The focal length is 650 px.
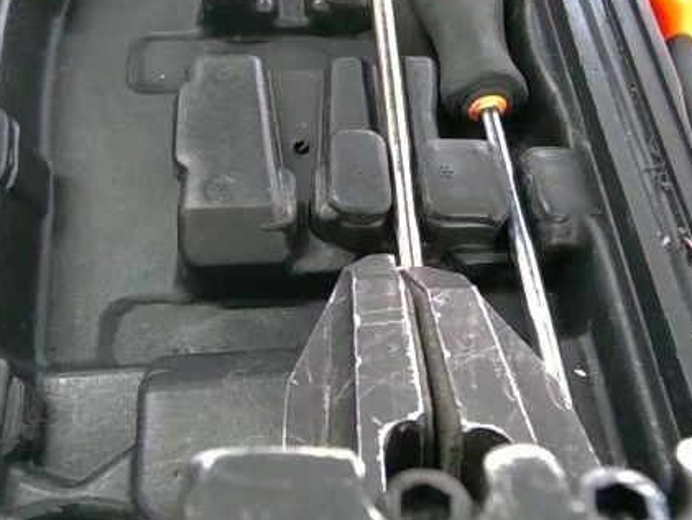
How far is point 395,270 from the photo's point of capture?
0.292ft

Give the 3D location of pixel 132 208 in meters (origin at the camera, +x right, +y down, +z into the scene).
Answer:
(-0.048, -0.012, 0.146)

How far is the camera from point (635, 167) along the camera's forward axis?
0.130 metres

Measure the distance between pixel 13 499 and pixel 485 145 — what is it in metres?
0.109

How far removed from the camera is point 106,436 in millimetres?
114

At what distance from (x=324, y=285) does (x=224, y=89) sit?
0.048 metres

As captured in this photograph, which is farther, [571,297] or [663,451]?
[571,297]

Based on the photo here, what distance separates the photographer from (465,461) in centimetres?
6.4

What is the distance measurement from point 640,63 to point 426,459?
0.375 ft

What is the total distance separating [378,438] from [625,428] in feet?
0.241

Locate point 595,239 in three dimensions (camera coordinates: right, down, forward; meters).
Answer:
(0.050, -0.004, 0.129)

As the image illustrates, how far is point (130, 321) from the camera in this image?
13.3 centimetres

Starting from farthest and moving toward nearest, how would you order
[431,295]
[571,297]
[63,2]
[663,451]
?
[63,2] > [571,297] > [663,451] > [431,295]

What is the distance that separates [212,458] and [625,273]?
0.324ft

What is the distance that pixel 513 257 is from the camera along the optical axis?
132 mm

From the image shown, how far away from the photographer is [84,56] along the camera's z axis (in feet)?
0.540

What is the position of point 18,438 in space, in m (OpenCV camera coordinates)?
(-0.054, 0.030, 0.107)

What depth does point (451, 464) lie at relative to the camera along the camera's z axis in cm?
6.6

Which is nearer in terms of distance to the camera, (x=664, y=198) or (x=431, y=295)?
(x=431, y=295)

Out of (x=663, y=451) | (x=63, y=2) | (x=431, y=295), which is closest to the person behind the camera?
(x=431, y=295)

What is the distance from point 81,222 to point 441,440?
10.5 centimetres

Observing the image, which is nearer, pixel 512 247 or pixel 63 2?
pixel 512 247

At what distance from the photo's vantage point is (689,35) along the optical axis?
0.151 m
